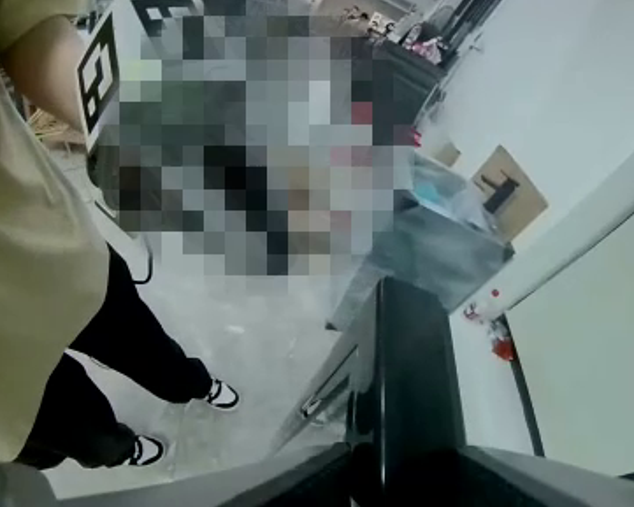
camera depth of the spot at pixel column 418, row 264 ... 97.2 cm
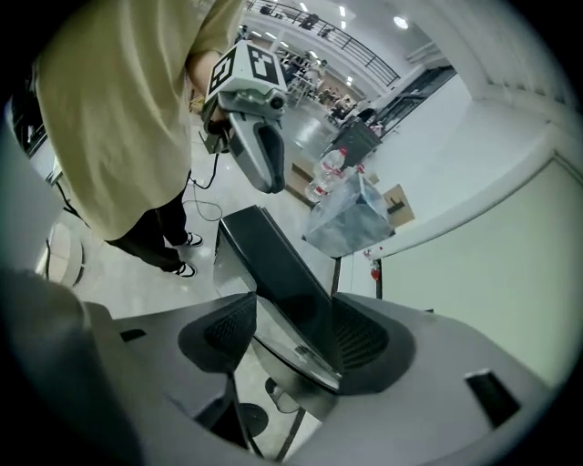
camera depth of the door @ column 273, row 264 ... 9.9 cm
